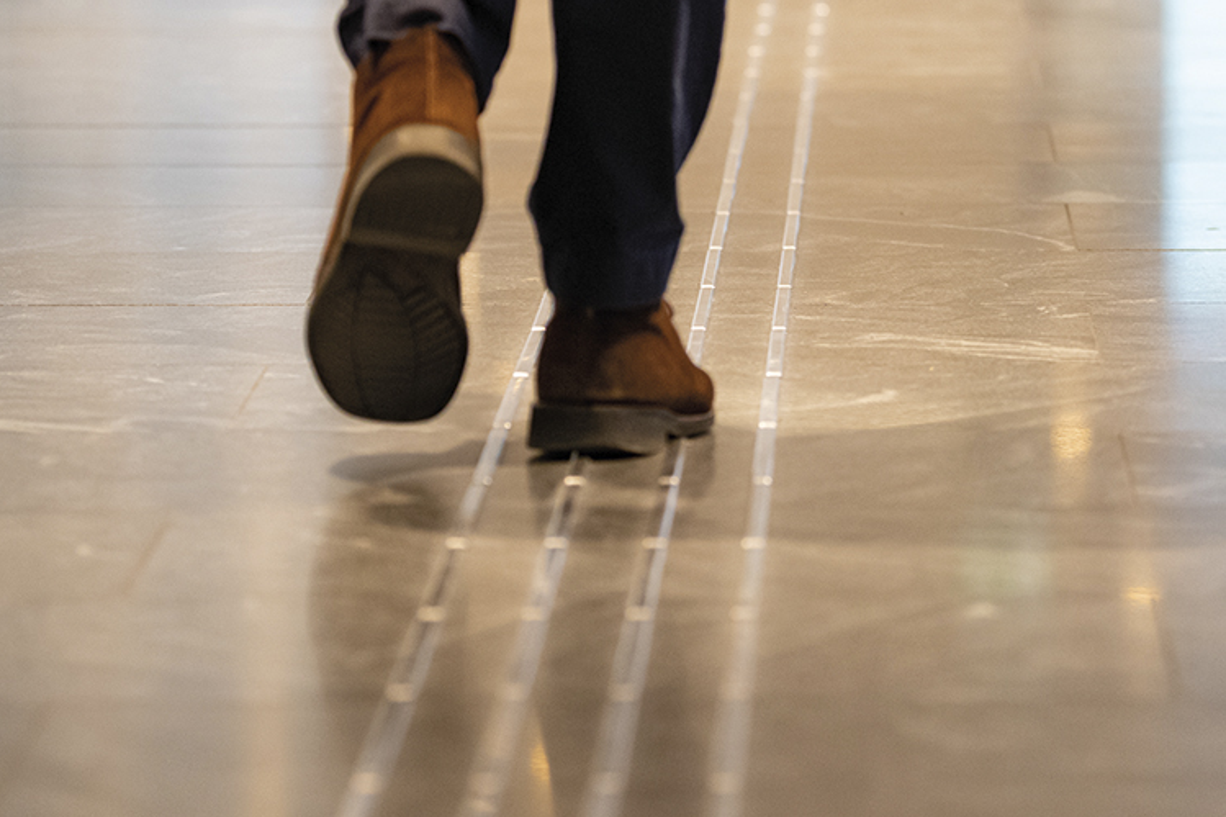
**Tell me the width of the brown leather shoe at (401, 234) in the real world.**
The brown leather shoe at (401, 234): about 0.09 metres.

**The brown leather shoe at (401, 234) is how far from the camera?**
That's 2.74 metres.

